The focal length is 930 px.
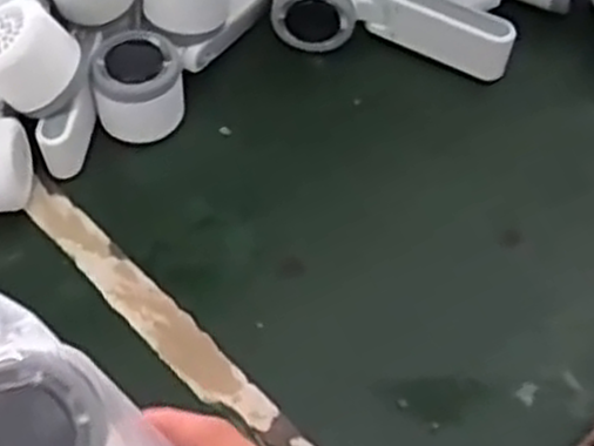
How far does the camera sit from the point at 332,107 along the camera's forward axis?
0.63 m

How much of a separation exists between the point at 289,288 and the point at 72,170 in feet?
0.54

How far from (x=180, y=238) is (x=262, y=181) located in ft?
0.21

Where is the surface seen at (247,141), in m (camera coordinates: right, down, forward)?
(-0.033, -0.054, 0.613)

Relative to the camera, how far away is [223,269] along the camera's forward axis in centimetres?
54.6

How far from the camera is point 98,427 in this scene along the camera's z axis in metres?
0.33

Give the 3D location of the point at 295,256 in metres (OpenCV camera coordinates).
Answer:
(-0.002, 0.019, 0.553)

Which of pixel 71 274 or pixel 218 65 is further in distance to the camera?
pixel 218 65

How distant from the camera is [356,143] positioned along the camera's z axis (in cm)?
61.8

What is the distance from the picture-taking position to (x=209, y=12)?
61.1cm

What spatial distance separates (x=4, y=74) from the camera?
1.805ft

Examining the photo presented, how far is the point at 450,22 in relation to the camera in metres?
0.63

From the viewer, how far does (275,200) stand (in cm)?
58.4

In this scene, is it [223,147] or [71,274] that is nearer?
[71,274]

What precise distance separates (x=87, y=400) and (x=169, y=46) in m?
0.32

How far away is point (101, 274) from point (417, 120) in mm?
237

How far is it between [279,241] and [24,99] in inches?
7.14

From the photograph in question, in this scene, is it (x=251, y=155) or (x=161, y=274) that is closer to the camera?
(x=161, y=274)

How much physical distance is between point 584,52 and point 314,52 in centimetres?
19.3

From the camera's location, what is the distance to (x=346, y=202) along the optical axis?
0.58 m

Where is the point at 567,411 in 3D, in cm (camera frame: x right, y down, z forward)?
(14.0, 9.7, 50.7)
